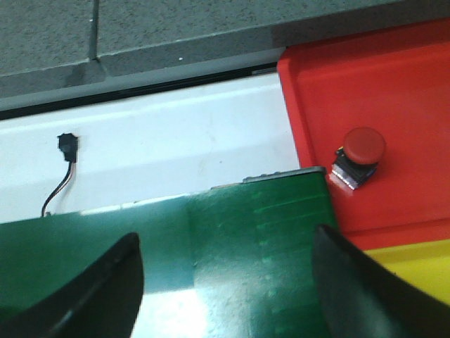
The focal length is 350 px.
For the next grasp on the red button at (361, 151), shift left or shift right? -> Right.
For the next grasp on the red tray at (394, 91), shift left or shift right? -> Right.
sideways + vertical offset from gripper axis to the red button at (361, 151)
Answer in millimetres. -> 124 mm to the right, 34 mm down.
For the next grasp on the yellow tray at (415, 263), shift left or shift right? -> Right.
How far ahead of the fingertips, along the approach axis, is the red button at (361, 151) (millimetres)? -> 207 mm.
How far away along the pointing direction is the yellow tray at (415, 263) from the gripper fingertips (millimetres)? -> 190 mm.
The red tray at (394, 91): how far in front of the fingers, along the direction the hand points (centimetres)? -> 33.1 cm.
